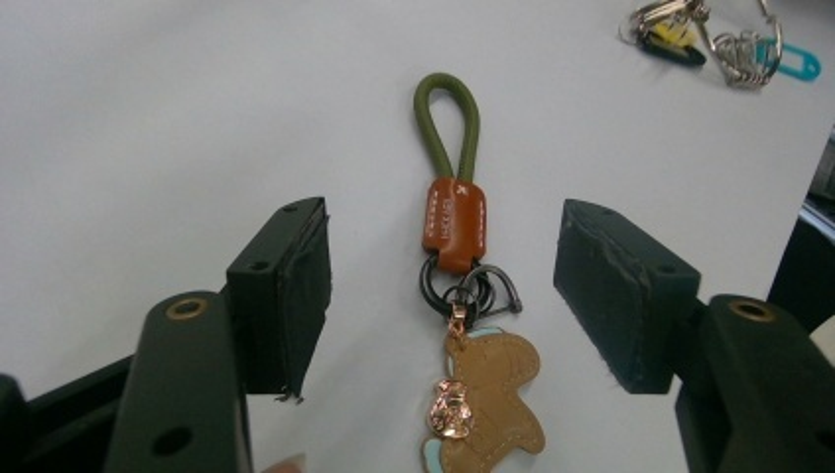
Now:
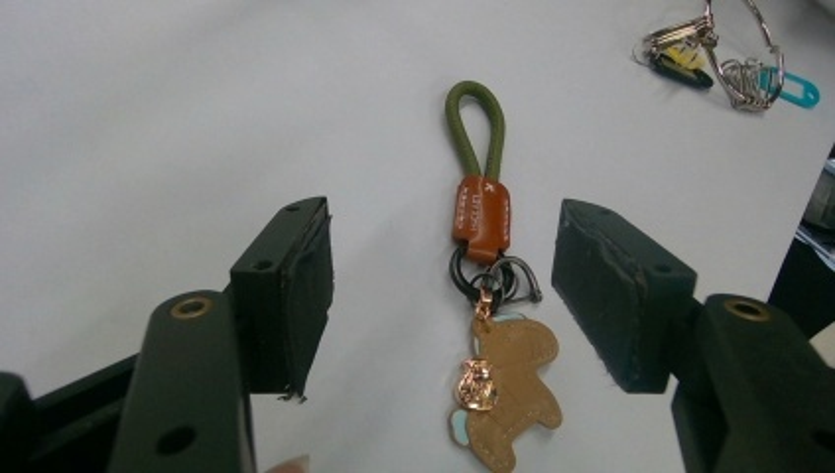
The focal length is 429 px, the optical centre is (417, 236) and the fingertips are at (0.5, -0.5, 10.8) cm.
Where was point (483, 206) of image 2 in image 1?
[455, 211]
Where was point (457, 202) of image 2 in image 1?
[428, 207]
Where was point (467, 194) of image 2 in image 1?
[438, 198]
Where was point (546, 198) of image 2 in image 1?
[526, 196]
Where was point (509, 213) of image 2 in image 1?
[484, 217]
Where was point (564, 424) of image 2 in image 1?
[547, 448]
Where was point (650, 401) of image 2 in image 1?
[650, 406]
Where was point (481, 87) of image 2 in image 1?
[453, 79]
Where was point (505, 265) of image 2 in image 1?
[480, 274]
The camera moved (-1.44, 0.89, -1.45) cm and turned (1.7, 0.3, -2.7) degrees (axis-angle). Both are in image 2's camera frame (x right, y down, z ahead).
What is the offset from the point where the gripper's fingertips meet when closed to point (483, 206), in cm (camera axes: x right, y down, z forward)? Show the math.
Same point in image 1: (455, 211)
Lens distortion: small
Without the rotation = (455, 211) rotated by (-1.7, -0.3, 2.7) degrees = (454, 226)
Shift in x = 454 - 483 = -29 px
Pixels from centre = 454 - 417 = 37 px
Depth = (focal length × move right - pixels from centre × move ahead) / shift = (429 × (-1.44) - 37 × (-1.45)) / (-29) = (-617.76 - (-53.65)) / (-29) = -564.11 / (-29) = 19.5 cm
Right of the camera = (x - centre x) × depth / focal length = (483 - 417) × 19.5 / 429 = 3.0 cm
Down from the camera = (y - centre y) × depth / focal length = (206 - 236) × 19.5 / 429 = -1.4 cm
From the fingertips = (right, down, depth) - fingertips = (3.0, -1.4, 19.5) - (0.5, -0.5, 10.8) = (2.5, -0.9, 8.7) cm
Would closing now pinch that exact spot? no
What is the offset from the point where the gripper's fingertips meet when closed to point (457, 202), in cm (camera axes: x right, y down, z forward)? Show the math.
Same point in image 1: (428, 207)
Lens distortion: small
Without the rotation = (428, 207) rotated by (-1.7, -0.3, 2.7) degrees = (427, 220)
Shift in x = 427 - 457 = -30 px
Pixels from centre = 427 - 417 = 10 px
Depth = (focal length × move right - pixels from centre × move ahead) / shift = (429 × (-1.44) - 10 × (-1.45)) / (-30) = (-617.76 - (-14.5)) / (-30) = -603.26 / (-30) = 20.1 cm
Right of the camera = (x - centre x) × depth / focal length = (457 - 417) × 20.1 / 429 = 1.9 cm
Down from the camera = (y - centre y) × depth / focal length = (202 - 236) × 20.1 / 429 = -1.6 cm
From the fingertips = (right, down, depth) - fingertips = (1.9, -1.6, 20.1) - (0.5, -0.5, 10.8) = (1.4, -1.1, 9.3) cm
Would closing now pinch that exact spot? no
